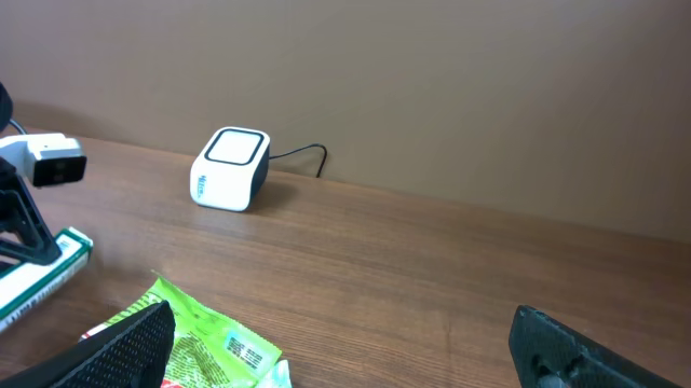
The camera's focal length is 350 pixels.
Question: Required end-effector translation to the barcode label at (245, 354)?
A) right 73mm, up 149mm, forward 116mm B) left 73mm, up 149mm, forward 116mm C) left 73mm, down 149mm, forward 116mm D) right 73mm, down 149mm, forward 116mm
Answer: C

